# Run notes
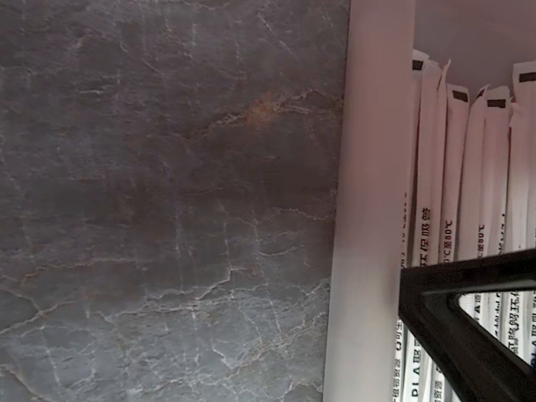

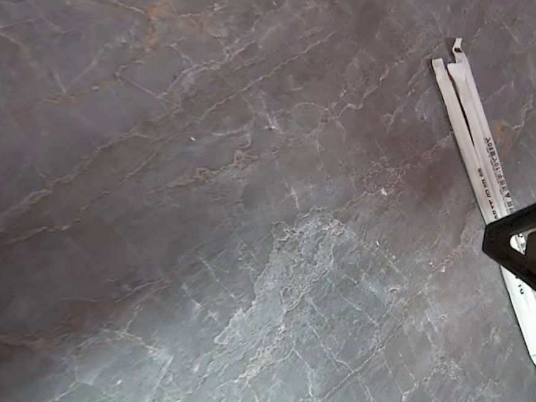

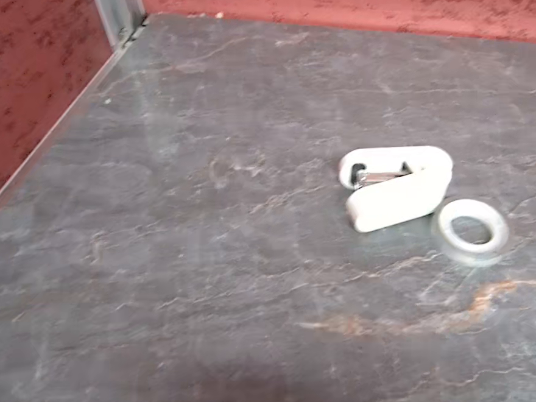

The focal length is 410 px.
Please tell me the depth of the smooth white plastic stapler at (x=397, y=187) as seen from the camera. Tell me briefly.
0.238 meters from the camera.
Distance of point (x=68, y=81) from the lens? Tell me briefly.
Depth: 0.444 meters.
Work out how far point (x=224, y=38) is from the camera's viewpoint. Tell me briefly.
Looks like 0.416 meters.
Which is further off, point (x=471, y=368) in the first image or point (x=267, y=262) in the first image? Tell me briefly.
Point (x=267, y=262) in the first image sits farther back.
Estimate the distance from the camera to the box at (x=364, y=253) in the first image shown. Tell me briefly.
About 0.175 meters from the camera.
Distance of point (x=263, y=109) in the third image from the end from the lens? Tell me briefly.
Depth: 0.205 meters.
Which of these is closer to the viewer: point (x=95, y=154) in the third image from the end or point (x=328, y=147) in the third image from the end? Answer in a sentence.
Point (x=95, y=154) in the third image from the end is the nearer one.
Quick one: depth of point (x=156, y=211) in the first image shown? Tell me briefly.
That's 0.185 meters.
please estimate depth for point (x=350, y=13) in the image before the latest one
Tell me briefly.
It's 0.283 meters away.
